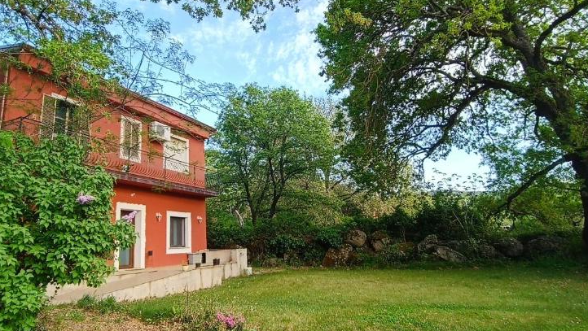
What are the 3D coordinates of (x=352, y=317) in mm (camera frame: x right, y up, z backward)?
(1003, -2675, -6491)

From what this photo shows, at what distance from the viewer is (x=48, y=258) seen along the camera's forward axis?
3.46m

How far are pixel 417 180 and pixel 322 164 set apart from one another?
586cm

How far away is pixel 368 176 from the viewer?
12646 millimetres

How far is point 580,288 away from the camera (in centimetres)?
907

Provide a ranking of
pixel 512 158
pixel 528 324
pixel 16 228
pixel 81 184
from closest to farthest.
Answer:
pixel 16 228, pixel 81 184, pixel 528 324, pixel 512 158

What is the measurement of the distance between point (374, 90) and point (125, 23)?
7.04 meters

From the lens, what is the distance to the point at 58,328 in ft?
16.6

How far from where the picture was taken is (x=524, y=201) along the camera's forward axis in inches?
500

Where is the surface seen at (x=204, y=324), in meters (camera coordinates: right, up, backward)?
(-1.35, -2.34, -5.30)

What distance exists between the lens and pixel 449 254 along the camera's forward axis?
44.8ft

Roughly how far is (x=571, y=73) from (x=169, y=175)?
13.8m

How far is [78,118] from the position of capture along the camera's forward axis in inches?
210

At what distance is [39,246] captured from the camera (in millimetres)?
3479

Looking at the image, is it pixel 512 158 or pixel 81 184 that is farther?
pixel 512 158

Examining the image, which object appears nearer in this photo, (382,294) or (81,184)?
(81,184)

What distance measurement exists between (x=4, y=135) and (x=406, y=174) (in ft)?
42.0

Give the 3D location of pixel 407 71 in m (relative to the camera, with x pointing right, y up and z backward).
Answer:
(3.35, 2.83, -10.82)

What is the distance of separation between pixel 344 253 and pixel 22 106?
1301cm

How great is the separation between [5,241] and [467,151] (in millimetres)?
14299

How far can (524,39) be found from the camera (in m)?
11.5

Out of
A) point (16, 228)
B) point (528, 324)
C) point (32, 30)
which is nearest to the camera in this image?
point (16, 228)

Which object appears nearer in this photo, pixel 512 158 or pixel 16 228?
pixel 16 228
